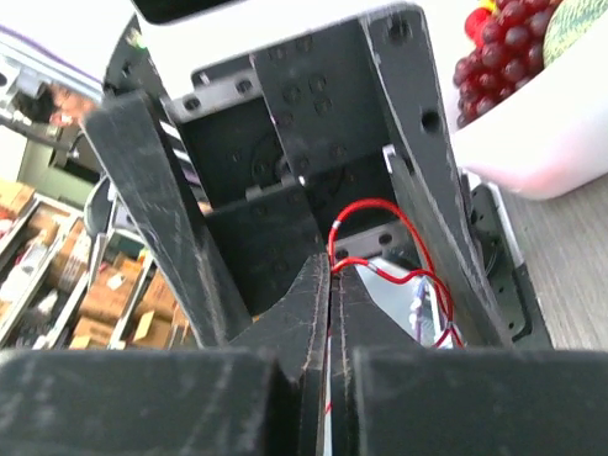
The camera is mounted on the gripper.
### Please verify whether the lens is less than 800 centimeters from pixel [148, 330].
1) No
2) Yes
2) Yes

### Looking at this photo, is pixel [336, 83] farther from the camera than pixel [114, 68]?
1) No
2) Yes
1) No

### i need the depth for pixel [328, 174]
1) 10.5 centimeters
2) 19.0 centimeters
2) 19.0 centimeters

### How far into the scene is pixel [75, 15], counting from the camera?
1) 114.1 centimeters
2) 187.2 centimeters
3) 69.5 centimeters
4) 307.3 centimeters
3) 69.5 centimeters

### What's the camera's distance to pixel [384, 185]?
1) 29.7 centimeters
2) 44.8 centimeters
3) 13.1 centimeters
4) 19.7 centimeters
4) 19.7 centimeters

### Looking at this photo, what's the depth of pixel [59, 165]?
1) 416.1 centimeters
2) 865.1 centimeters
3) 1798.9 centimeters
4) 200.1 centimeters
1) 416.1 centimeters

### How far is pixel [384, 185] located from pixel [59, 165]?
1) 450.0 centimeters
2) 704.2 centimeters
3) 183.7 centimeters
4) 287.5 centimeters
1) 450.0 centimeters

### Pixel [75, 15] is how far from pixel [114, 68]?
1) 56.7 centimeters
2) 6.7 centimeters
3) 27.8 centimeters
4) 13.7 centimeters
1) 56.7 centimeters

